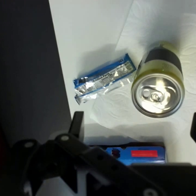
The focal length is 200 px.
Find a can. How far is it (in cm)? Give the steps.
Pixel: (160, 79)
Opposite edges: (132, 83), (183, 77)
Size in the image = √((183 − 132)² + (83 − 77)²) = 51 px
Real size ≈ 5.2 cm
Depth = focal length × real size / size in the image = 200 × 5.2 / 51 = 20.4 cm
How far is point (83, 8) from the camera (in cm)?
33.2
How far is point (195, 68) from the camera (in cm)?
32.6
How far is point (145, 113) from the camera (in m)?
0.225
